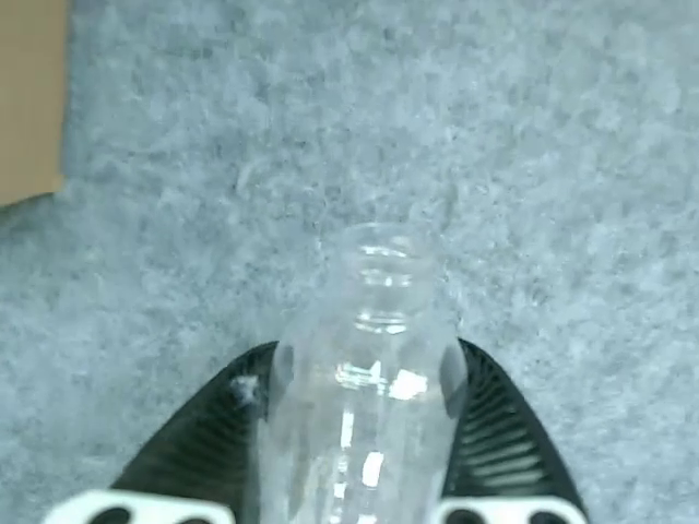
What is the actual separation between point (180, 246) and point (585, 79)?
0.12 meters

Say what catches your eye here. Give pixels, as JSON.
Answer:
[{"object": "uncapped clear plastic bottle", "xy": [377, 317]}]

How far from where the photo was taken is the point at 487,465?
0.278ft

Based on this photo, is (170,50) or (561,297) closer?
(170,50)

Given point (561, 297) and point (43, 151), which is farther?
point (561, 297)

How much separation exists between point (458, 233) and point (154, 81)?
8.9cm

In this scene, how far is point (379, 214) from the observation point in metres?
0.14

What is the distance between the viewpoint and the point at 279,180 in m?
0.13

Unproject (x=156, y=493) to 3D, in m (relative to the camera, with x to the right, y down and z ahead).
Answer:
(-0.031, 0.035, 0.075)

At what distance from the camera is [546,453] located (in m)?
0.09

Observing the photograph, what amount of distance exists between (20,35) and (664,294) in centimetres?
18.0

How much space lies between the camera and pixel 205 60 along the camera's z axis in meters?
0.12

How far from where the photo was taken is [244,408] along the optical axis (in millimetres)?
100

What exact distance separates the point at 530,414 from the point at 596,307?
67mm

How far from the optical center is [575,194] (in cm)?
14.0

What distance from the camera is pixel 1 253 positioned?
0.13m

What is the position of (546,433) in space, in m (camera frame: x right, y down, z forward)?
(0.035, 0.033, 0.094)
